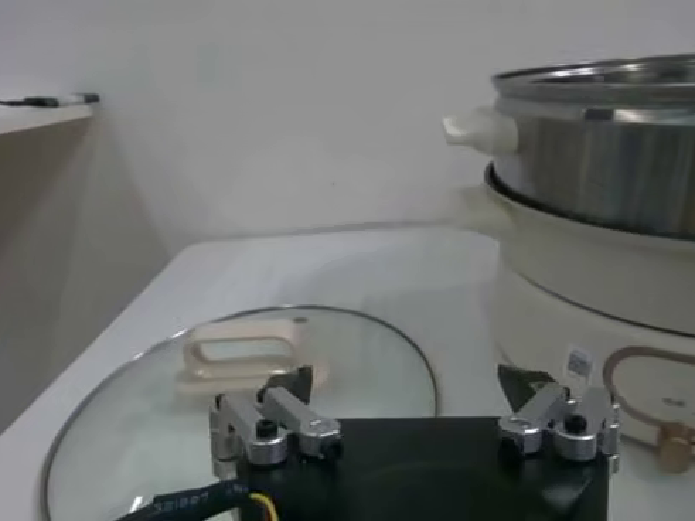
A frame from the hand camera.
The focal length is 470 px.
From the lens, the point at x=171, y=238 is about 0.735 m away.
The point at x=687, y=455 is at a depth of 0.243 m.
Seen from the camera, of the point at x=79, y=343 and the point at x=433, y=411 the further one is the point at x=79, y=343.
